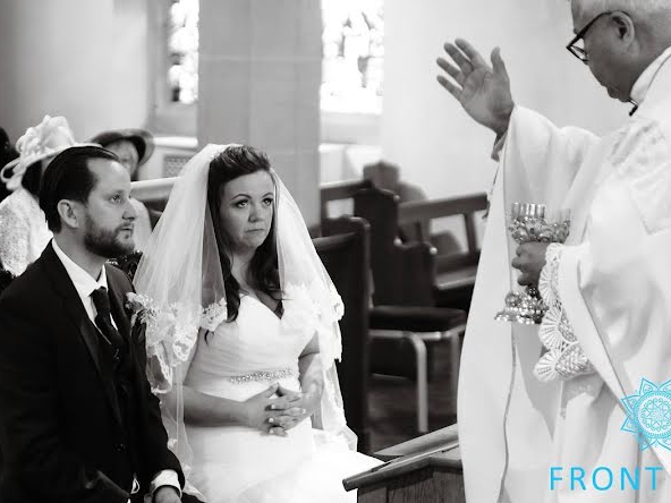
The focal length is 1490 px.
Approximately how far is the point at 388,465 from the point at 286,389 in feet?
3.32

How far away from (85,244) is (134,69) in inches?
376

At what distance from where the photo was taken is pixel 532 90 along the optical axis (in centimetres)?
1045

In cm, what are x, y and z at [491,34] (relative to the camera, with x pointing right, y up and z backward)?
(111, 154, -1057)

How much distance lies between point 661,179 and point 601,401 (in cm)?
46

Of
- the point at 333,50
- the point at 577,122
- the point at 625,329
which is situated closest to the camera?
the point at 625,329

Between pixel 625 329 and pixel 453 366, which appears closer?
pixel 625 329

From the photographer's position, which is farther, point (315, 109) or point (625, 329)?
point (315, 109)

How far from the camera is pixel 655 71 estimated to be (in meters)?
3.04

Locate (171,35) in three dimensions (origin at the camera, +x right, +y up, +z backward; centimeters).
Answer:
(-142, 188, -1292)

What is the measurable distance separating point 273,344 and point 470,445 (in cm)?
106

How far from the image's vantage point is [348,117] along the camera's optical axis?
11991mm

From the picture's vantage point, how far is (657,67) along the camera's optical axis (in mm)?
3032

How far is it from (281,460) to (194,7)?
30.7ft

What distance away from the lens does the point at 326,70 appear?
40.3ft

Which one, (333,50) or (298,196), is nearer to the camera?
(298,196)

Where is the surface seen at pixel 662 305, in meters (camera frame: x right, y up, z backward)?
(0.64, -0.10, -2.89)

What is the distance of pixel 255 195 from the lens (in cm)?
396

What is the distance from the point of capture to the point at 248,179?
394 cm

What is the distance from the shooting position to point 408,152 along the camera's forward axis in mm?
11172

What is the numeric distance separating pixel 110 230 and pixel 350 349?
2.80m

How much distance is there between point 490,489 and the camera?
300 cm

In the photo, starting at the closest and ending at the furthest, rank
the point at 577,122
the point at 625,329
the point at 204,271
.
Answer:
the point at 625,329
the point at 204,271
the point at 577,122
